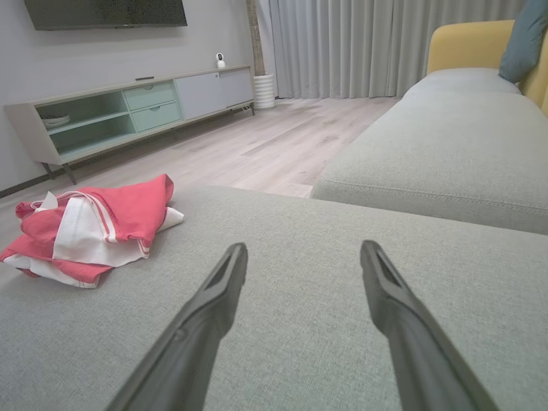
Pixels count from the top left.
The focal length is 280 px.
For this image, determine the depth of the low TV cabinet @ 128,111.
A. 303.9 cm B. 213.2 cm C. 433.3 cm D. 617.7 cm

B

What's the z-distance of the garment @ 94,226 from the camera?
A. 15.4 cm B. 9.9 cm C. 37.4 cm D. 24.0 cm

C

Range to the spot at pixel 306,13?
A. 733.5 cm B. 1497.1 cm C. 359.4 cm D. 176.1 cm

C

please estimate depth for the spot at pixel 82,345
A. 16.3 cm B. 26.1 cm

B

The spot at pixel 322,284: more than 59 cm from the lens or not?
A. Yes B. No

B

Please compare the spot at pixel 281,343 and the spot at pixel 386,21 and say which is nearer to the camera.
A. the spot at pixel 386,21 B. the spot at pixel 281,343

B

